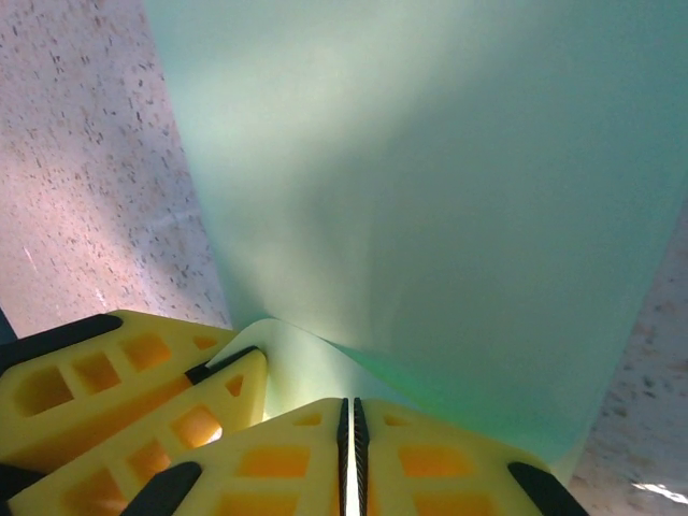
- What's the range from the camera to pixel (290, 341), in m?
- 0.113m
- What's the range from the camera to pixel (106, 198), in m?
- 0.156m
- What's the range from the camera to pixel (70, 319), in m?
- 0.293m
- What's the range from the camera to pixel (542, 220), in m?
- 0.058m
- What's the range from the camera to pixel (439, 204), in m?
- 0.067m
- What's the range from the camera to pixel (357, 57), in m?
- 0.065m
